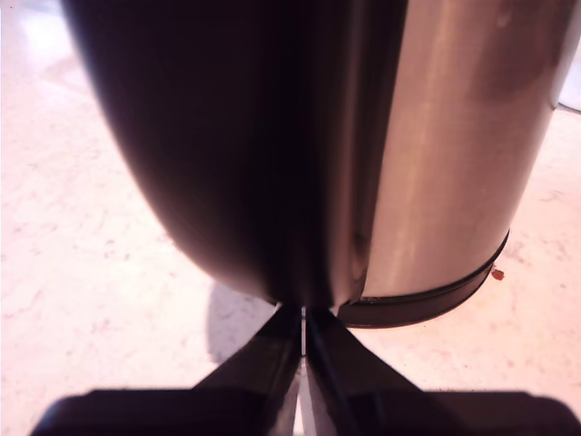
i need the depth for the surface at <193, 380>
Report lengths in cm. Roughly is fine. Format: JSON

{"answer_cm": 16}

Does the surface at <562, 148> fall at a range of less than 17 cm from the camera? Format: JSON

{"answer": false}

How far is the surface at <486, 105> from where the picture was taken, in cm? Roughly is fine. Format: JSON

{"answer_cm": 12}

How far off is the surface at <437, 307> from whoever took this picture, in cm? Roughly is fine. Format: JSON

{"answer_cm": 18}

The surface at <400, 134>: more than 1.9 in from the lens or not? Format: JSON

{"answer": true}

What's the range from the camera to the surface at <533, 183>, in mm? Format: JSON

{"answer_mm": 276}

